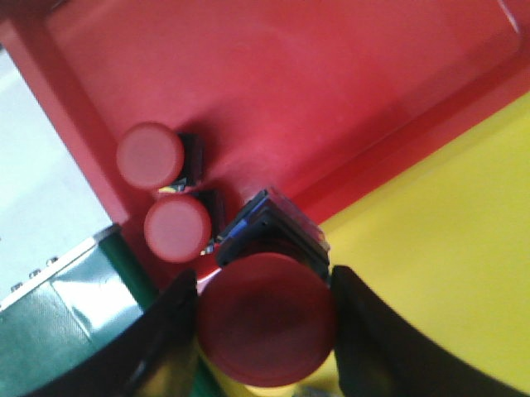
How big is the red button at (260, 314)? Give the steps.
Real size ≈ 3.3 cm
Endpoints: (218, 272), (315, 369)
Size in pixels = √((315 − 218)² + (369 − 272)²) = 137 px
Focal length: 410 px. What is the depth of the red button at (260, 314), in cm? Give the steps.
Depth = focal length × real size ÷ size in pixels = 410 × 3.3 ÷ 137 = 9.9 cm
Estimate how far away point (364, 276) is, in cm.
30.2
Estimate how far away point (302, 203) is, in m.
0.28
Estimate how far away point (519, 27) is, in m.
0.29
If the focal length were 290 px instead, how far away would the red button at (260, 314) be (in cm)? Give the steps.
Depth = focal length × real size ÷ size in pixels = 290 × 3.3 ÷ 137 = 7.0 cm
